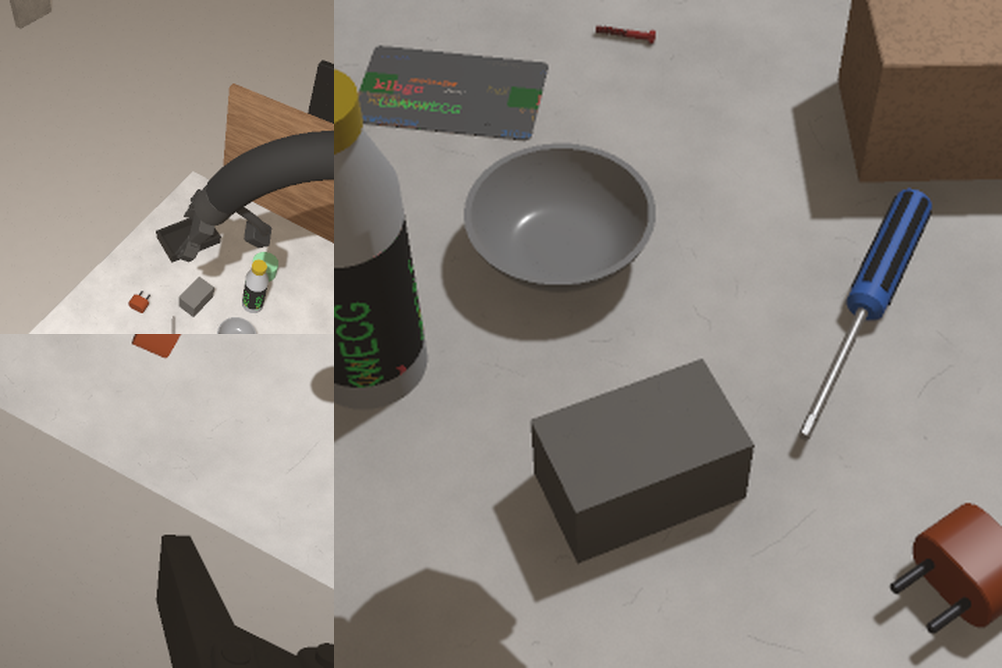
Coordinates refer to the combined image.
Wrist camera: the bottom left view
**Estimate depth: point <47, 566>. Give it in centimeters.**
About 230.6 cm from the camera.

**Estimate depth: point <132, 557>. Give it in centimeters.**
About 217.3 cm from the camera.

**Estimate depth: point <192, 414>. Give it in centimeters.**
About 45.8 cm from the camera.

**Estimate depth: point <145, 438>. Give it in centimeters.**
About 48.1 cm from the camera.

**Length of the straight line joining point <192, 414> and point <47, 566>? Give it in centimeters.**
Estimated: 192.7 cm.

